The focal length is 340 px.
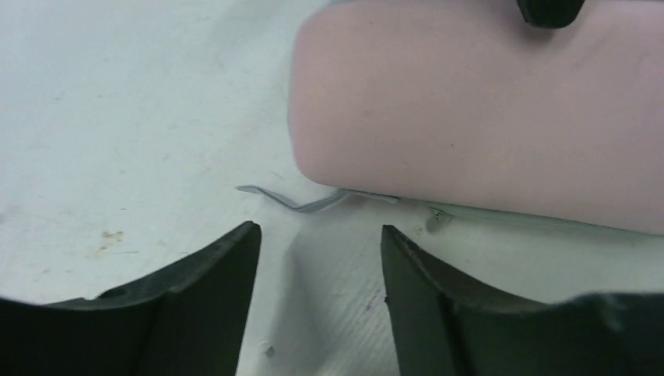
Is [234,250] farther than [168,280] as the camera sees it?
Yes

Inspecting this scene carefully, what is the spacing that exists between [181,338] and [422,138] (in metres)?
0.10

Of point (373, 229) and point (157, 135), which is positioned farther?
point (157, 135)

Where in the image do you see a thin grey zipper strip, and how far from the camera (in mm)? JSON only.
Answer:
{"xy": [313, 206], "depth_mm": 189}

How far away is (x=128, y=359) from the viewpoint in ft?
0.19

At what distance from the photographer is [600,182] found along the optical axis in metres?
0.12

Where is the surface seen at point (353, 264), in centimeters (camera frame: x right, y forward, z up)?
(1.2, 17.1, -3.6)

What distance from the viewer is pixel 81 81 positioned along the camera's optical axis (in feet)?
0.91

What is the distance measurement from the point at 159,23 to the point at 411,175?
269 mm

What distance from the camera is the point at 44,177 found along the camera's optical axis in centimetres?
24.4

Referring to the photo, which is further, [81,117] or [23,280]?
[81,117]

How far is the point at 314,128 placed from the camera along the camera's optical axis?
0.461 ft

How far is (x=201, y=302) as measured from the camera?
0.277 feet

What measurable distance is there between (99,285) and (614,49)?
268 millimetres

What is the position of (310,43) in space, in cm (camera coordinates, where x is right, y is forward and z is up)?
(-0.8, 13.5, 5.9)

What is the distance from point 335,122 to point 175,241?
126 millimetres

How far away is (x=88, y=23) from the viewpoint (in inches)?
12.20

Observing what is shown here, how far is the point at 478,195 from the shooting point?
134 millimetres
